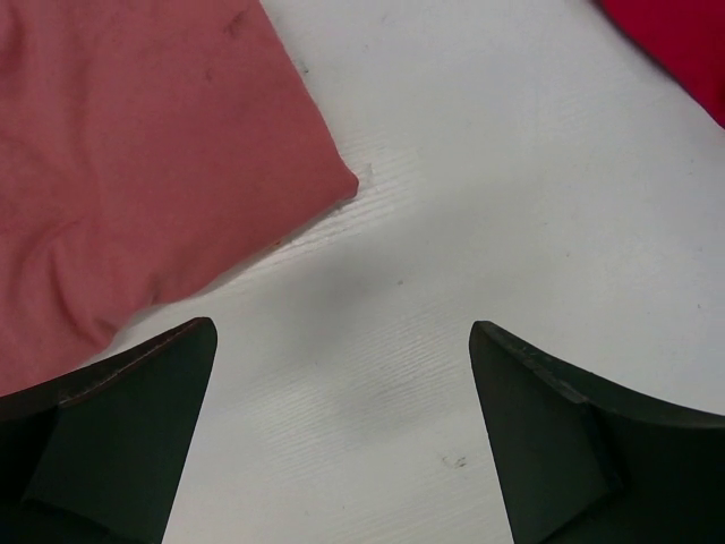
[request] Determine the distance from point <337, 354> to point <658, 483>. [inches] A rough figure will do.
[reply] About 9in.
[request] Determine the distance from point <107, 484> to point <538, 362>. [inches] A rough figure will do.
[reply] About 4in.
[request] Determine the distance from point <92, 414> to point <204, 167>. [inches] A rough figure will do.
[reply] About 7in.
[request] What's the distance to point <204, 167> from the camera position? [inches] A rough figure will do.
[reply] About 9in.
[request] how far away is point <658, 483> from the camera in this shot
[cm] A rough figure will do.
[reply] About 6cm.
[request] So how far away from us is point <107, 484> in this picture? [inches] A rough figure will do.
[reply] About 3in.
